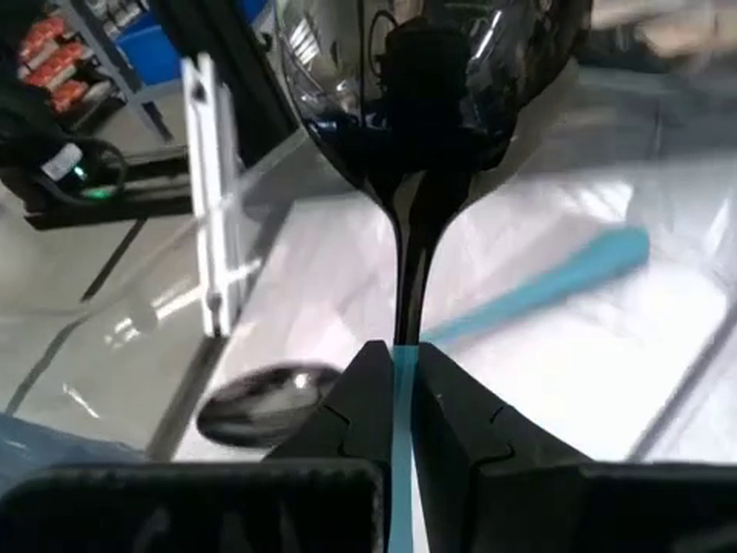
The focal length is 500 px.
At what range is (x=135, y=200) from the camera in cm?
39.2

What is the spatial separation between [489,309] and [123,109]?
3.132 m

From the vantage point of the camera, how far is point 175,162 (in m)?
0.415

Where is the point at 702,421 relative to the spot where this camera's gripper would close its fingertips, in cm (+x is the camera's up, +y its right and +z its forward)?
(-2.9, 10.3, 5.6)

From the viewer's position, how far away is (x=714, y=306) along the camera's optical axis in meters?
0.189

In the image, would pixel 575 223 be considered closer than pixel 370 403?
No

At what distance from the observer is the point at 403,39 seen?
0.261ft

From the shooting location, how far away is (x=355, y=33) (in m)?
0.081

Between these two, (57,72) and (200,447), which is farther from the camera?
(57,72)

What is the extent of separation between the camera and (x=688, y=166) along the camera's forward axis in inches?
9.40

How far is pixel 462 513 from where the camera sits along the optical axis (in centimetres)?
6.4

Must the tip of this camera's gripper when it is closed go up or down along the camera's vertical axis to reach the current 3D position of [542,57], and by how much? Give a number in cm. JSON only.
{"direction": "up", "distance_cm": 5.6}

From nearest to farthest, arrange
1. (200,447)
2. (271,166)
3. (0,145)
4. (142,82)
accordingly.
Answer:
(200,447) < (271,166) < (0,145) < (142,82)

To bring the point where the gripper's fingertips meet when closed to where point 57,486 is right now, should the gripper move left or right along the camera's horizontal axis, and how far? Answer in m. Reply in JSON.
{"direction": "left", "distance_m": 0.028}

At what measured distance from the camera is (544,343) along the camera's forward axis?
20.3 cm

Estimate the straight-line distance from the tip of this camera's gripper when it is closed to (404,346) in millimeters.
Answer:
12

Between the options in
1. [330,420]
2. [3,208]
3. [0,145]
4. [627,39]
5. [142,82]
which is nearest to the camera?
[330,420]

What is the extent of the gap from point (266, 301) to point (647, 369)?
0.187m

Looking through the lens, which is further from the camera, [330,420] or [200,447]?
[200,447]

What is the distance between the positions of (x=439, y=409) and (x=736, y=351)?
158 mm

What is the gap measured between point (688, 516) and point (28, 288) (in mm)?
2383

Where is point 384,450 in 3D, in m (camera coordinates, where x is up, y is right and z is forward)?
(-0.022, 0.002, 0.061)

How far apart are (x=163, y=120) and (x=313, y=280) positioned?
2235mm

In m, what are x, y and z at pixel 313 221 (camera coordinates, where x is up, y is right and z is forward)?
(0.034, -0.035, 0.313)

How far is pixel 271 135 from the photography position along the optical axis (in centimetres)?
29.4

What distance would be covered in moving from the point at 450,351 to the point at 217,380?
121 mm

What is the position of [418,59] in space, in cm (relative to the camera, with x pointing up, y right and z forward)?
(3.5, 0.8, 8.0)
